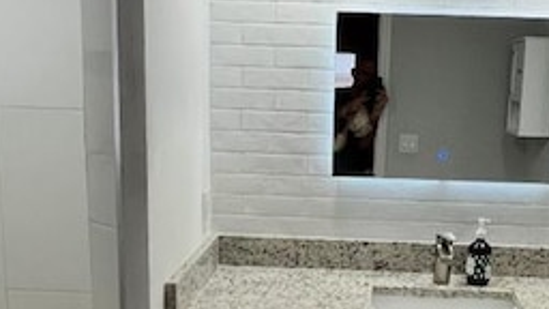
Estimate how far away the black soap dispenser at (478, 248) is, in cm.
220.3
